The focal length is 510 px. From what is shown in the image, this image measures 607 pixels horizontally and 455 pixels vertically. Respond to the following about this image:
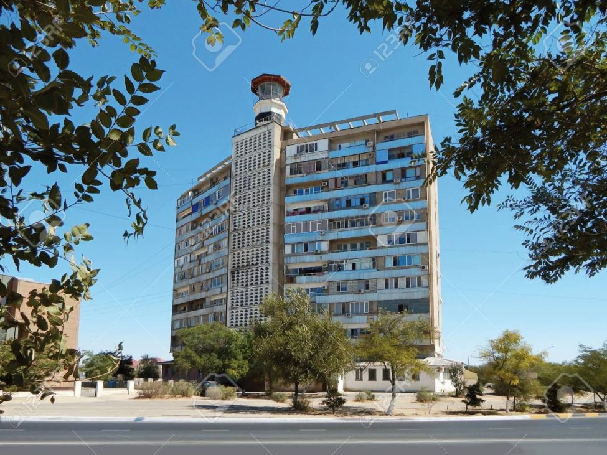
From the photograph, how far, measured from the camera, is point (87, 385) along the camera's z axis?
5097 cm

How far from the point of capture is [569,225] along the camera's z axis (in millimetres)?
6923

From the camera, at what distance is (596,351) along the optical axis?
3750cm

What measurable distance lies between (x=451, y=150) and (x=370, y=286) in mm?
46703

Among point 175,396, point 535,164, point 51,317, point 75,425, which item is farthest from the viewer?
point 175,396

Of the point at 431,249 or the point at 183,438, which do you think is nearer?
the point at 183,438

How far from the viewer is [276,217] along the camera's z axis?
58.0 m

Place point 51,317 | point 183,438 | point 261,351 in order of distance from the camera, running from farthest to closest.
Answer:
point 261,351 > point 183,438 > point 51,317

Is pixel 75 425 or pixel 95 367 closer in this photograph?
pixel 95 367

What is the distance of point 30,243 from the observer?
2276mm

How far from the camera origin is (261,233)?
57.8 meters

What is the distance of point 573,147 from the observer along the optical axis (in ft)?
18.9

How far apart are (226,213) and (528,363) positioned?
40126 mm

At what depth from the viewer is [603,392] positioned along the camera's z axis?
122 feet

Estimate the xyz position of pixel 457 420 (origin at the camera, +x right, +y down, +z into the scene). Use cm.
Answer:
(818, 1027, 2703)

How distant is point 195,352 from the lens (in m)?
46.5

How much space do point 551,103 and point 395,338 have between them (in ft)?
86.5

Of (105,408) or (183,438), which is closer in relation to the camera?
(183,438)

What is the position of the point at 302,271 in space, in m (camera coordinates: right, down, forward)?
(-0.14, 4.84, 55.53)

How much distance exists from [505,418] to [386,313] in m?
9.21

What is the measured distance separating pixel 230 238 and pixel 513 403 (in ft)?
123

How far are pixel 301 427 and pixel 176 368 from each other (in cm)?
2821

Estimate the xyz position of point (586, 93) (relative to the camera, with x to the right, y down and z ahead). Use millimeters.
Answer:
(2952, -1401, 5302)
